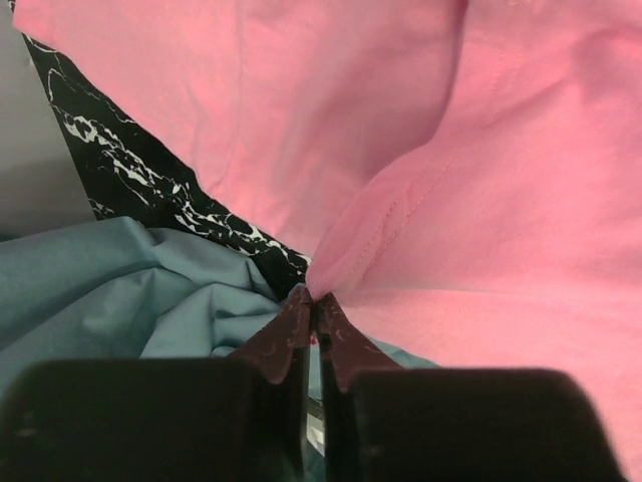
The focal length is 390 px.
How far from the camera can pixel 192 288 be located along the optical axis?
33.3 centimetres

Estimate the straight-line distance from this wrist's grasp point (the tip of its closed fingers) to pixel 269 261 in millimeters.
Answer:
163

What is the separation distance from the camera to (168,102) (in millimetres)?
253

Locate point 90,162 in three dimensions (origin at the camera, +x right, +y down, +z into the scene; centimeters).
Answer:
(-21.1, -7.5, 35.3)

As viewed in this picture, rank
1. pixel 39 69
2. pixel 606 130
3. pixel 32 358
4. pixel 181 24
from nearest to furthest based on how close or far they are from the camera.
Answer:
pixel 606 130, pixel 181 24, pixel 32 358, pixel 39 69

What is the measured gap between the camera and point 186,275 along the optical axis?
32.9 centimetres

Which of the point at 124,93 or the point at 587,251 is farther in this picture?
the point at 124,93

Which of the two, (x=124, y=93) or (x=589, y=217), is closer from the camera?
(x=589, y=217)

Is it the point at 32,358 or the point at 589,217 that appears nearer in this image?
the point at 589,217

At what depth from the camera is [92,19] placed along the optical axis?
23.7cm

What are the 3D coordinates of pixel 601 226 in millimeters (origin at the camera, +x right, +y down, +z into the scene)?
(112, -7, 155)

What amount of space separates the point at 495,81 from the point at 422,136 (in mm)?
39

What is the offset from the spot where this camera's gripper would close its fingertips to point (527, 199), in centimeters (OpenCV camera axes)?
(8.7, -3.8, 1.1)

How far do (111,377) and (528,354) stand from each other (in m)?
0.211

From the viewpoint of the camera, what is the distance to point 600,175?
0.148 meters

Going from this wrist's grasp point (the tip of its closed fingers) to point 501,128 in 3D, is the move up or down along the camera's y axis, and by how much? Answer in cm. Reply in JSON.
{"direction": "up", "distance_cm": 6.6}

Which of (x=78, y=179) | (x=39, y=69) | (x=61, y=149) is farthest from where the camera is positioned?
(x=78, y=179)

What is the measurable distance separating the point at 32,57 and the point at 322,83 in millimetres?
259

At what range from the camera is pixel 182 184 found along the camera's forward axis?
0.303 metres

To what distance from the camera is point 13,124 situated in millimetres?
313

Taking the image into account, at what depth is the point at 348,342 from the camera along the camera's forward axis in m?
0.092

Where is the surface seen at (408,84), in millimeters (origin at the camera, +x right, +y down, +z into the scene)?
(38, -70, 171)

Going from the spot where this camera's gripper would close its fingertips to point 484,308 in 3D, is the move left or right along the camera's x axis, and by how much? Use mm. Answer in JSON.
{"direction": "right", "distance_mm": 76}

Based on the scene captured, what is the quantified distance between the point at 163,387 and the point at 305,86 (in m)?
0.189

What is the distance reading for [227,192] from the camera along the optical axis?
0.262 meters

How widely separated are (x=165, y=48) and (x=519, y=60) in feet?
0.627

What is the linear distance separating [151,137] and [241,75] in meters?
0.112
